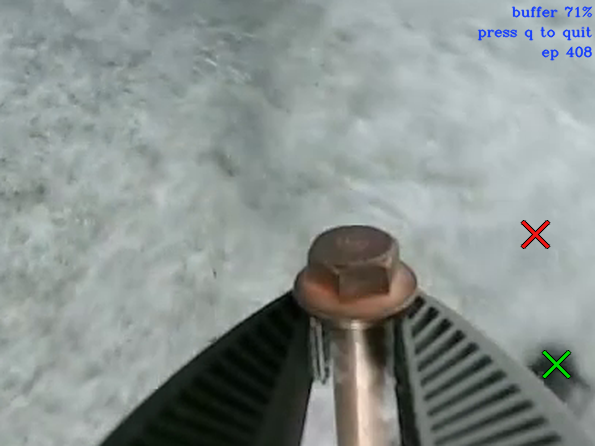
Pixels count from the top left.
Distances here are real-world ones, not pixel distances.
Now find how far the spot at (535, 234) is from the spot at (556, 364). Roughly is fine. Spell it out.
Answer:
Forty-eight millimetres
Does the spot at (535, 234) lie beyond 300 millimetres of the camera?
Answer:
No
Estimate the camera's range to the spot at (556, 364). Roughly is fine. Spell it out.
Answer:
Two hundred twenty-three millimetres
